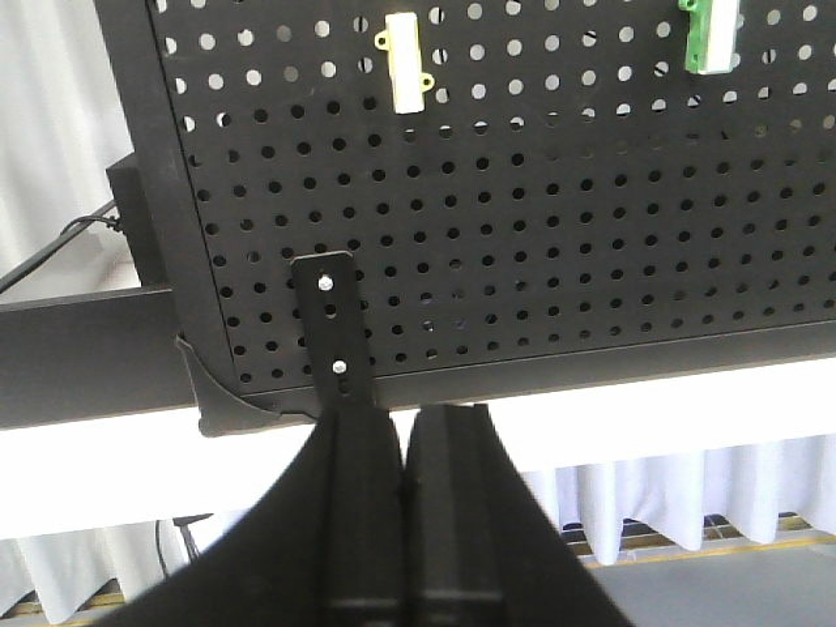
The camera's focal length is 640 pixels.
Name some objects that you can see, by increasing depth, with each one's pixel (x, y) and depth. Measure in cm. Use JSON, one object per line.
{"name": "black perforated metal panel", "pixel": [563, 184], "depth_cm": 29.8}
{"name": "white curtain", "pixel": [62, 122], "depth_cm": 97.5}
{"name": "white curtain", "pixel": [750, 486], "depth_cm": 124.5}
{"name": "white curtain", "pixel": [64, 570], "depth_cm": 124.9}

